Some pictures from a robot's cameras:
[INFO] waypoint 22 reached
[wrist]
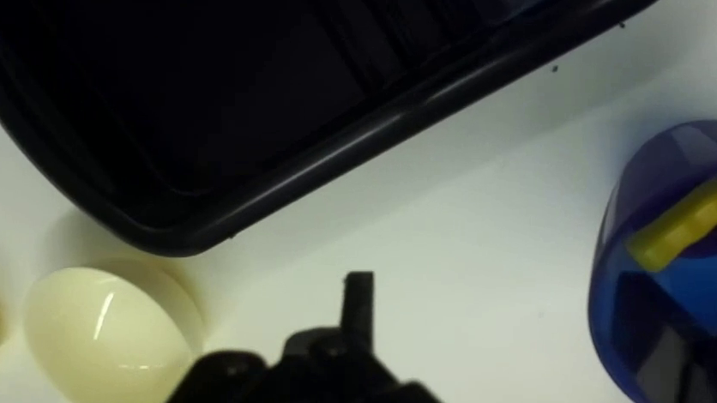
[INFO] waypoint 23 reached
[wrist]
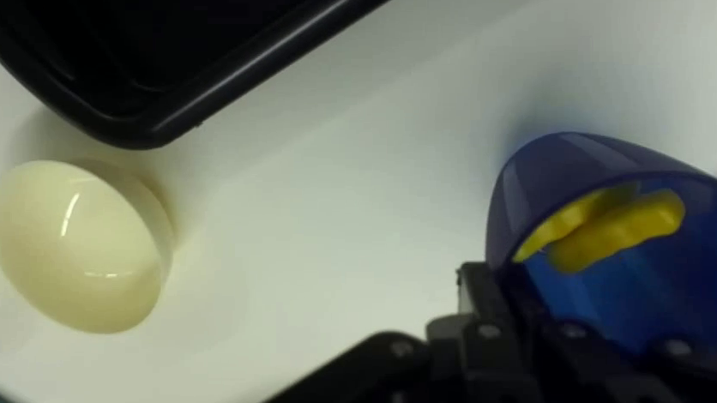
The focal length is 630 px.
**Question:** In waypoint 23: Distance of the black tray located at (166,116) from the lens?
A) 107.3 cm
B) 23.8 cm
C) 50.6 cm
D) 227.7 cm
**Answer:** B

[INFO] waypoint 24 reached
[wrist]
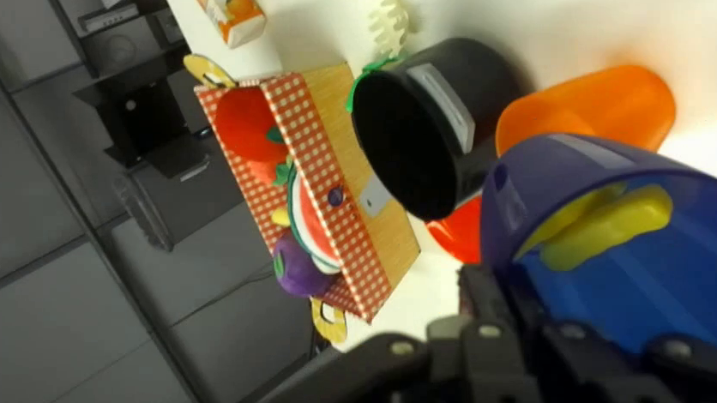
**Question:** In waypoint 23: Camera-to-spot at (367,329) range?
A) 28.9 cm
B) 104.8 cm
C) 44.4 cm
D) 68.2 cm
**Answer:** A

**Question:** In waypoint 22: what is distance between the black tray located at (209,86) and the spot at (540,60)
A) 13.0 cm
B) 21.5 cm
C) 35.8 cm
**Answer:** A

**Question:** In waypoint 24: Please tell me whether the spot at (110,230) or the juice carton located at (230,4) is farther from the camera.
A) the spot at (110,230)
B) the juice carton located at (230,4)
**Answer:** A

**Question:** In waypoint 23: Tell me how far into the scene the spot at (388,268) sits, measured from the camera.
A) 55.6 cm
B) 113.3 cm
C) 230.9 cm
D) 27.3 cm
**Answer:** D

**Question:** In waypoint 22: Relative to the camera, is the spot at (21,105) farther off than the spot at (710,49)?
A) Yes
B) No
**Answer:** A

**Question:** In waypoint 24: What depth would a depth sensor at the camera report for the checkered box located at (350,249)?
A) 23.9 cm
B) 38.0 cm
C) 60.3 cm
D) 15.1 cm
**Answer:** C

